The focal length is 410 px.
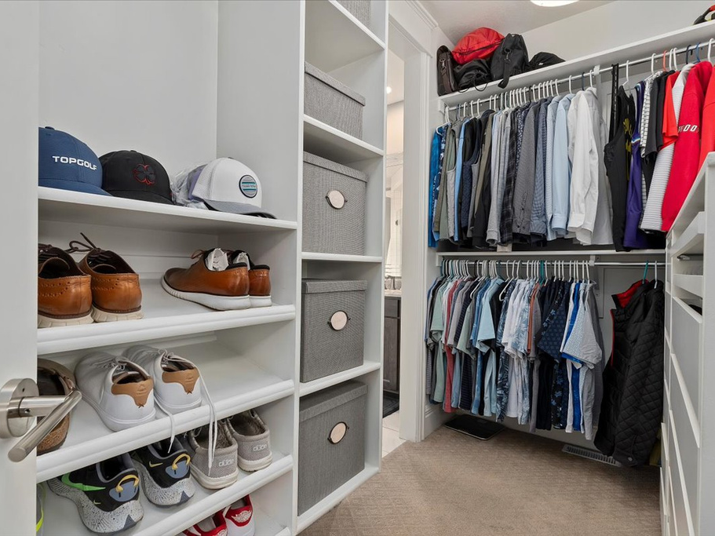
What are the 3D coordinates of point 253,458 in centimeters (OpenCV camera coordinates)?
(-28, 51, 108)

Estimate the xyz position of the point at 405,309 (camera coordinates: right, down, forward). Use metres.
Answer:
(0.29, 0.25, 2.49)

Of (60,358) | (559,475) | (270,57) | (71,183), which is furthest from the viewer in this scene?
(559,475)

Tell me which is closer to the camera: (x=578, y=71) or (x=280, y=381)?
(x=280, y=381)

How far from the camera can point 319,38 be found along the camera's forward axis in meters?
1.49

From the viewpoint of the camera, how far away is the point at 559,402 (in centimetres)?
202

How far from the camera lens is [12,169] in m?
0.39

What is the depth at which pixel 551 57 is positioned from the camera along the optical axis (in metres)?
2.20

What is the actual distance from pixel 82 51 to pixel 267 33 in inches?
19.8

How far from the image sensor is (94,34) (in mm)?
1093

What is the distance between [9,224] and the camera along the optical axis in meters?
0.39

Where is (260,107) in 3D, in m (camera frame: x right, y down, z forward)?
(-0.30, -0.49, 1.25)

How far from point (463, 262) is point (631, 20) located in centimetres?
154

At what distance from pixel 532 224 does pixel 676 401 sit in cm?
118

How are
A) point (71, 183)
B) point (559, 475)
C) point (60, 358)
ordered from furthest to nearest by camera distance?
point (559, 475)
point (60, 358)
point (71, 183)

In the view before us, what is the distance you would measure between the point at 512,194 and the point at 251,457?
170cm

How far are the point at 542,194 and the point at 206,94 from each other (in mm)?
1569

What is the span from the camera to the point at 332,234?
4.43 feet

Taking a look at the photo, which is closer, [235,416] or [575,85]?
[235,416]

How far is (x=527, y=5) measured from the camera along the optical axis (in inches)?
88.9

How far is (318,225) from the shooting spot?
1.29 m

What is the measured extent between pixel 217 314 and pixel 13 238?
0.58m

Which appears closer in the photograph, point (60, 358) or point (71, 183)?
point (71, 183)
